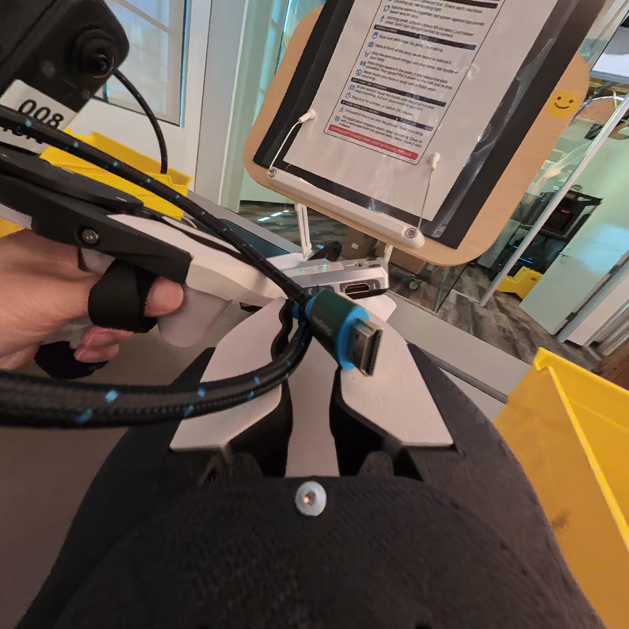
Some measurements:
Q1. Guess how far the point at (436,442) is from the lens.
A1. Along the camera's viewing axis, the point at (436,442) is 6.4 cm out.

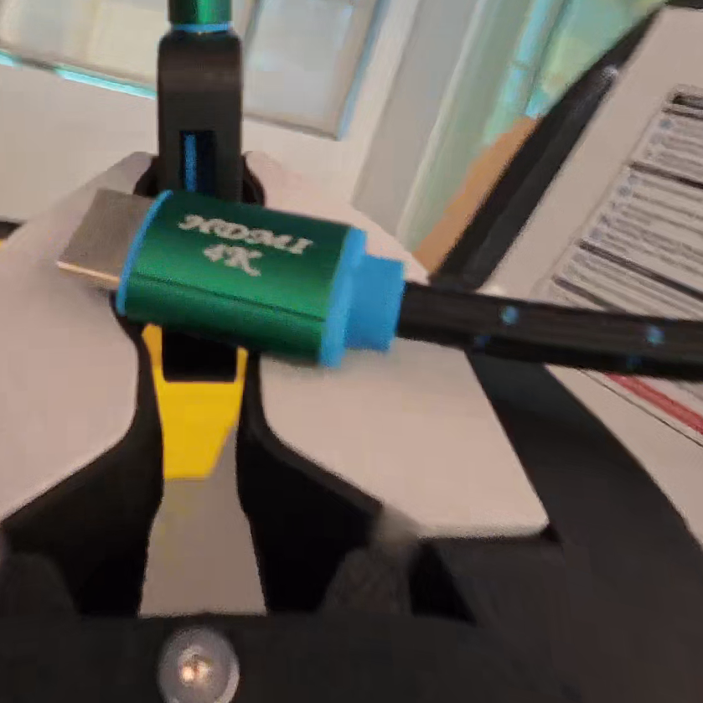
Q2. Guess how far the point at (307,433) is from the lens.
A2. Along the camera's viewing axis, the point at (307,433) is 7.7 cm out.

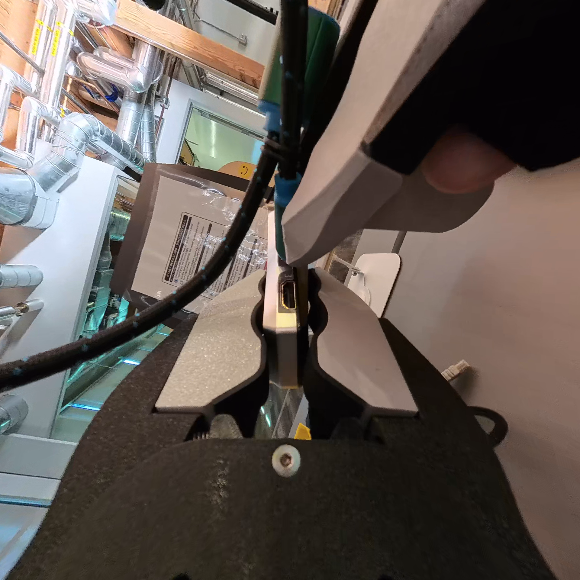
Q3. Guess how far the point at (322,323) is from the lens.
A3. Along the camera's viewing axis, the point at (322,323) is 9.3 cm out.

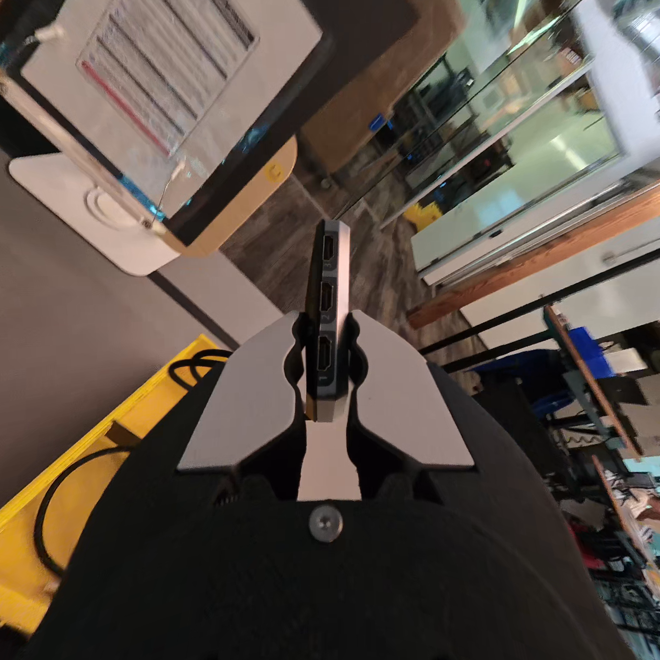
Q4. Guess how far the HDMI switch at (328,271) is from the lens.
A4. Along the camera's viewing axis, the HDMI switch at (328,271) is 12.3 cm out.

